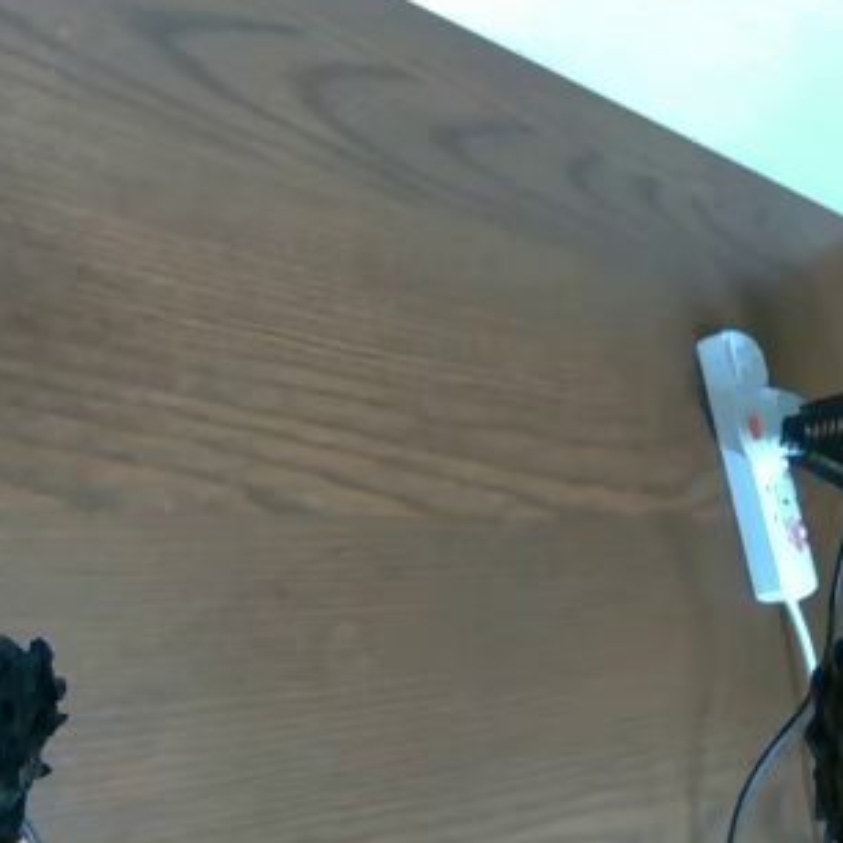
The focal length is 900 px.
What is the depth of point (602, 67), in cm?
71.5
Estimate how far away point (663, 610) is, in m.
0.579
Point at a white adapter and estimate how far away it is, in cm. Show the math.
Location: (748, 405)
Endpoints: (738, 332), (799, 597)
Apparent size = √((799 - 738)² + (597 - 332)²) = 272 px
Real size ≈ 20.6 cm
Depth = focal length · real size / apparent size = 900 · 20.6 / 272 = 68.2 cm
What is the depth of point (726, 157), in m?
0.873
